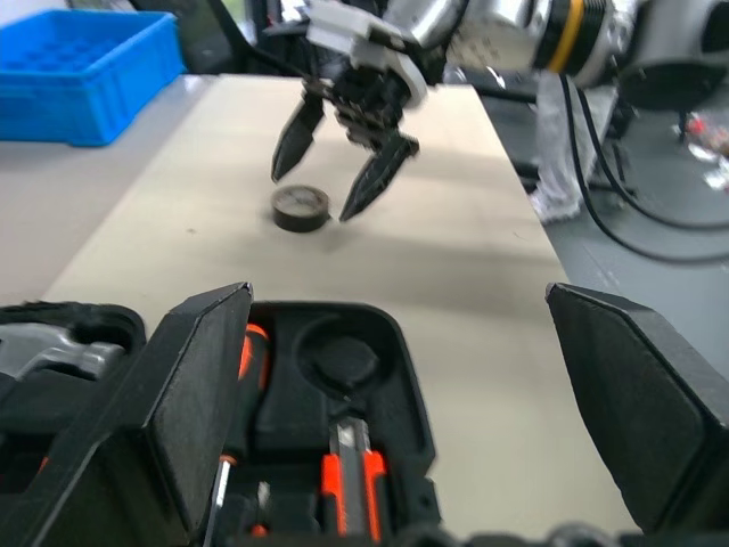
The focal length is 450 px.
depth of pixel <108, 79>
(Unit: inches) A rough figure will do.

19 inches

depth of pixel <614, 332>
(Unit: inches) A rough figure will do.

3 inches

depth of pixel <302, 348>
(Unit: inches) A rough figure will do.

10 inches

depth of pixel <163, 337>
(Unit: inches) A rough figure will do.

3 inches

